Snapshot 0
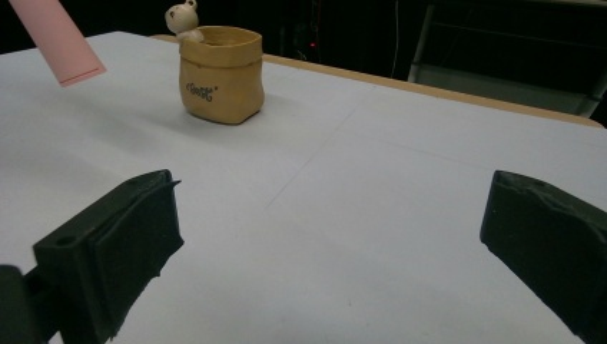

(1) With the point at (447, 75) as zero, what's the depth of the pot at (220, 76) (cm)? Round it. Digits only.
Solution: -126
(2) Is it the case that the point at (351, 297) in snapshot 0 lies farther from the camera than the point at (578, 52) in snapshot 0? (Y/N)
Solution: N.
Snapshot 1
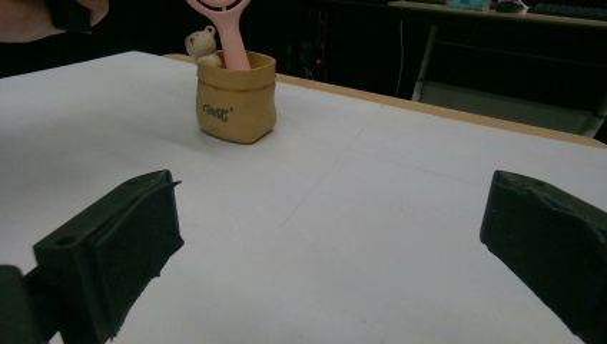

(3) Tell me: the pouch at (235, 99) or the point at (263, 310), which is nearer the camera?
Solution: point at (263, 310)
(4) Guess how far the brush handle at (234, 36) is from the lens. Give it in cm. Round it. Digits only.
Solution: 29
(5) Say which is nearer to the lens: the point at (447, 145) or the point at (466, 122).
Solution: point at (447, 145)
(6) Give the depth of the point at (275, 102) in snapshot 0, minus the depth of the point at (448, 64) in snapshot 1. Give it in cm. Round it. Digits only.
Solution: -115
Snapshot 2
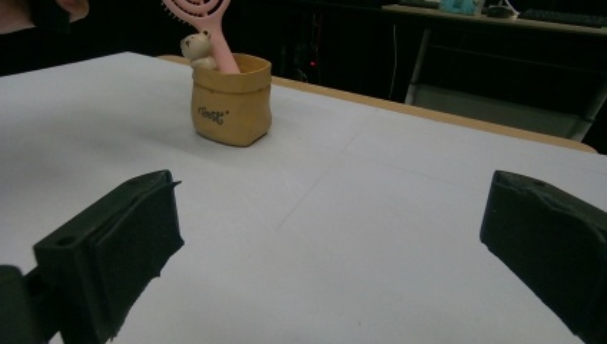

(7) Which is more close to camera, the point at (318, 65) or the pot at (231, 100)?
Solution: pot at (231, 100)
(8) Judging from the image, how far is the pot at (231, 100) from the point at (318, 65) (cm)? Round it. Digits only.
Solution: 179
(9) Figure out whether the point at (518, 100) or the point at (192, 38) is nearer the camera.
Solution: point at (192, 38)
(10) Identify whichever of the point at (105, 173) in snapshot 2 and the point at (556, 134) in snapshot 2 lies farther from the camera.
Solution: point at (556, 134) in snapshot 2
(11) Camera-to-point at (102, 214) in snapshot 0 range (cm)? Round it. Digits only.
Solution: 6
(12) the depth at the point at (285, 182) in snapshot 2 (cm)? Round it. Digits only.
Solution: 27
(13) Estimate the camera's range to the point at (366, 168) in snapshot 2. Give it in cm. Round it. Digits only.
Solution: 30
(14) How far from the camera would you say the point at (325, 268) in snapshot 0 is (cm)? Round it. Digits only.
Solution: 18
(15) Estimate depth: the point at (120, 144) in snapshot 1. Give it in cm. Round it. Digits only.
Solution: 31
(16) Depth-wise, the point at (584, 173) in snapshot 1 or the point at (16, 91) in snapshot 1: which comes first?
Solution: point at (584, 173) in snapshot 1
